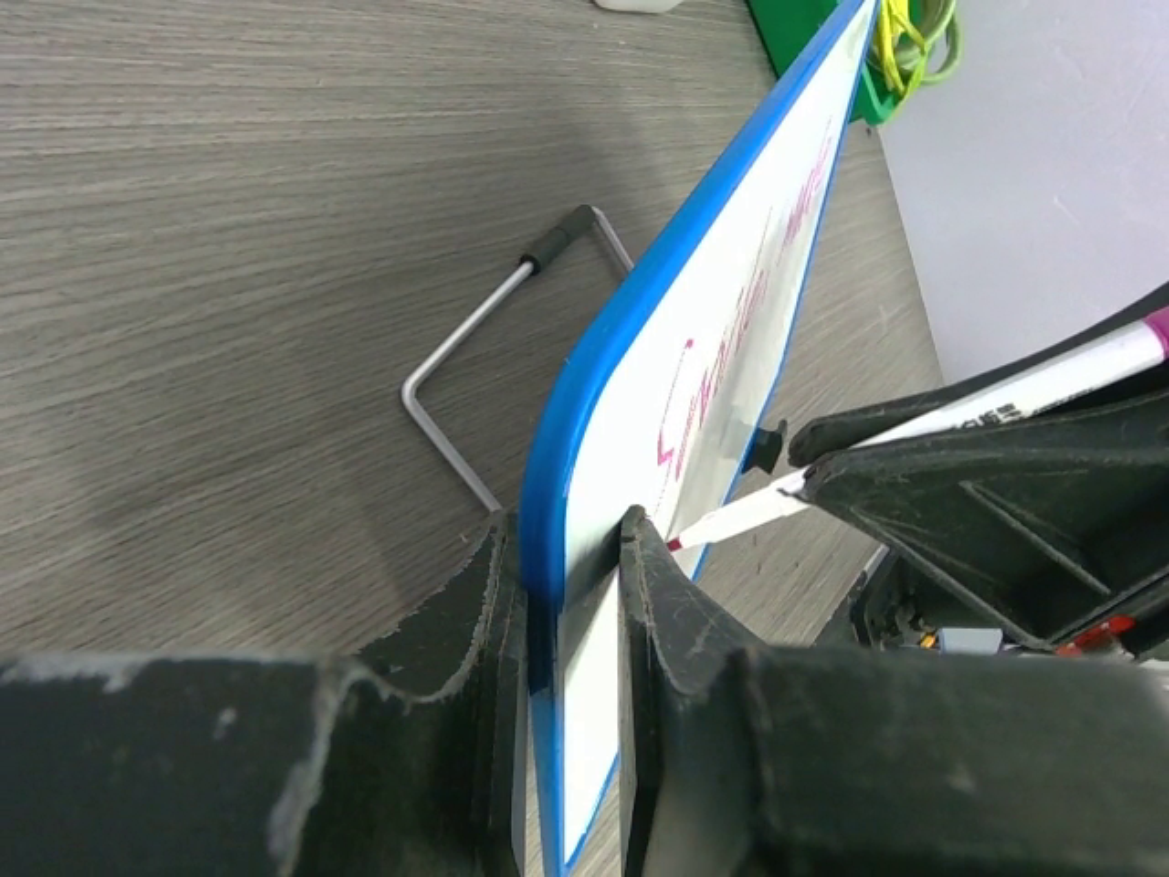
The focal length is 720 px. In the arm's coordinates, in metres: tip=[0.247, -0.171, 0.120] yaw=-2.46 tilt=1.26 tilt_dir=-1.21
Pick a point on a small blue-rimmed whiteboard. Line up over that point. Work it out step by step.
Small blue-rimmed whiteboard: pixel (663, 388)
Going straight down, the gripper lands at: (324, 563)
Error right in the picture: about 0.001 m
Error up in the picture: about 0.025 m
Picture right, in the arm's axes = (cos(yaw), sin(yaw)) = (cos(-2.46), sin(-2.46)) = (-0.777, -0.630)
Picture up, in the arm's axes = (-sin(yaw), cos(yaw)) = (0.630, -0.777)
Move = error right * picture right + error up * picture up = 0.001 * (-0.777, -0.630) + 0.025 * (0.630, -0.777) = (0.015, -0.020) m
Goal = tip + move = (0.247, -0.171) + (0.015, -0.020) = (0.262, -0.191) m
Distance to move = sqrt(0.015^2 + (-0.020)^2) = 0.025 m
Lined up before moving (within 0.02 m)? 0.025 >= 0.02, so no
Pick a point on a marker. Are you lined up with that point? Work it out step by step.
Marker: pixel (1129, 348)
Going straight down, the gripper lands at: (324, 563)
Error right in the picture: about 0.096 m
Error up in the picture: about 0.043 m
Picture right, in the arm's axes = (cos(yaw), sin(yaw)) = (cos(-2.46), sin(-2.46)) = (-0.777, -0.630)
Picture up, in the arm's axes = (-sin(yaw), cos(yaw)) = (0.630, -0.777)
Move = error right * picture right + error up * picture up = 0.096 * (-0.777, -0.630) + 0.043 * (0.630, -0.777) = (-0.048, -0.094) m
Goal = tip + move = (0.247, -0.171) + (-0.048, -0.094) = (0.199, -0.265) m
Distance to move = sqrt((-0.048)^2 + (-0.094)^2) = 0.106 m
Lined up (within 0.02 m)? 0.106 >= 0.02, so no
